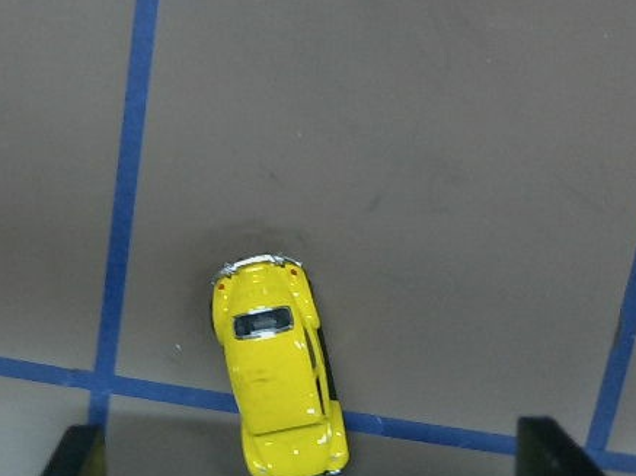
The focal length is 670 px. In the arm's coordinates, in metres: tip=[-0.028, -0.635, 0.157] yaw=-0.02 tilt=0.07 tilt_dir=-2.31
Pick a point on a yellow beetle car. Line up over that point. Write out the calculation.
Yellow beetle car: pixel (264, 315)
Where the gripper would land: (298, 277)
Error right in the image ≈ -0.015 m
Error up in the image ≈ -0.013 m
Image right, in the arm's axes = (cos(yaw), sin(yaw)) = (cos(-0.02), sin(-0.02)) = (1.000, -0.020)
Image up, in the arm's axes = (-sin(yaw), cos(yaw)) = (0.020, 1.000)
Move = error right * image right + error up * image up = -0.015 * (1.000, -0.020) + (-0.013) * (0.020, 1.000) = (-0.015, -0.013) m
Goal = tip + move = (-0.028, -0.635) + (-0.015, -0.013) = (-0.043, -0.648) m
Distance to move = sqrt((-0.015)^2 + (-0.013)^2) = 0.01985 m
Lined up before moving (within 0.02 m)? 0.01985 < 0.02, so yes
